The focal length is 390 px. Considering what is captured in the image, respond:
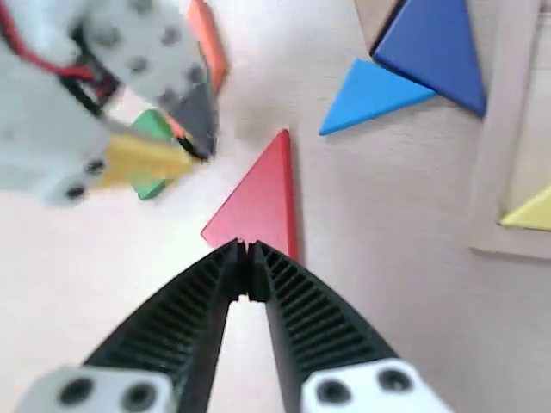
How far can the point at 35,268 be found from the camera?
0.275 m

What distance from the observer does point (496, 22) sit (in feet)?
0.473

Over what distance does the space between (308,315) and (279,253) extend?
30mm

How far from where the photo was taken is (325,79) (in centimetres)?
17.5

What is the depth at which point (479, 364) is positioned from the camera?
0.538ft

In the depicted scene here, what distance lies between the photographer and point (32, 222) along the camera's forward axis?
0.884 ft

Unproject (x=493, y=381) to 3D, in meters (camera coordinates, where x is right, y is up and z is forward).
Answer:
(0.093, -0.075, 0.163)

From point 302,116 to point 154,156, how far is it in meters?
0.071

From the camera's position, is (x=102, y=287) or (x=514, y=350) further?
(x=102, y=287)

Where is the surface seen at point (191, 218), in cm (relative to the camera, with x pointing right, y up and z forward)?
(-4.3, -1.0, 21.5)

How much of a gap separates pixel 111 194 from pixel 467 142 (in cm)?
19.3

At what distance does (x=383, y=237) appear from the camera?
173 mm

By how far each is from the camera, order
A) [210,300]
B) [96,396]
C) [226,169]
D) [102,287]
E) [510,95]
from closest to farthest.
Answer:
1. [96,396]
2. [210,300]
3. [510,95]
4. [226,169]
5. [102,287]

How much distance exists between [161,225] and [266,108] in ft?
0.300

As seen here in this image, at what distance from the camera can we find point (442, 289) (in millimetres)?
166

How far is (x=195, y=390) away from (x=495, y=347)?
13.4 cm

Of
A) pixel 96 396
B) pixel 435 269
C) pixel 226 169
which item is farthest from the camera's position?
pixel 226 169

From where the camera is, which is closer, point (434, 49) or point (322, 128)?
point (434, 49)

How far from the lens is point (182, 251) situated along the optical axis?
22.0 centimetres

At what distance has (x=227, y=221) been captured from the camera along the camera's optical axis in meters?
0.201

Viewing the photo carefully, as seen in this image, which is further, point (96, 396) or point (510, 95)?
point (510, 95)

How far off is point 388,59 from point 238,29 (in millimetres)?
75

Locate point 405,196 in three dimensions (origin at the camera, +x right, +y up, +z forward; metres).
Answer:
(0.058, 0.002, 0.167)
